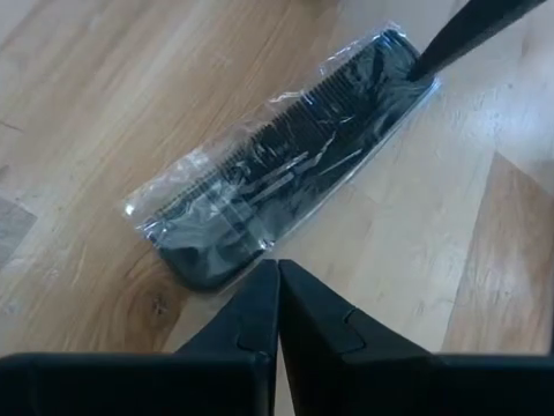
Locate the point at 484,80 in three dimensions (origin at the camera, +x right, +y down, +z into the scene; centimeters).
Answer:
(9.1, -5.6, 17.2)

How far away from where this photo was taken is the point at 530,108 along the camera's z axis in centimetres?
18.3

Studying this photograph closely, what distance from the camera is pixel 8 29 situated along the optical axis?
92mm

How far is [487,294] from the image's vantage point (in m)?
0.149

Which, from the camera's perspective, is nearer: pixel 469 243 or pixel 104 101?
pixel 104 101

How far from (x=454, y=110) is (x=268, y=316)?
131 mm

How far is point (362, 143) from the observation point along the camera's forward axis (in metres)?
0.133

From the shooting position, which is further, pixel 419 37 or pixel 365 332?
pixel 419 37

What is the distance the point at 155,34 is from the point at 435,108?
0.363 ft

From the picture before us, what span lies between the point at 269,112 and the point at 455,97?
3.46 inches

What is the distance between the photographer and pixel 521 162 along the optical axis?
0.173 m

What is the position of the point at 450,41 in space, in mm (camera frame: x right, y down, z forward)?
(51, -49, 115)

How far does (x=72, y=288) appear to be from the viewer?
88mm

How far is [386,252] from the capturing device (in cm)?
13.1

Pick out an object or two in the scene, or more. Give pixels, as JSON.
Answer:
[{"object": "clear wrapper", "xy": [291, 150]}]

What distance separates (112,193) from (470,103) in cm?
14.9

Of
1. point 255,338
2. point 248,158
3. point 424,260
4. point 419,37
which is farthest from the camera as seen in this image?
point 419,37

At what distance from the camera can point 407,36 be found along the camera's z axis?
0.156 meters
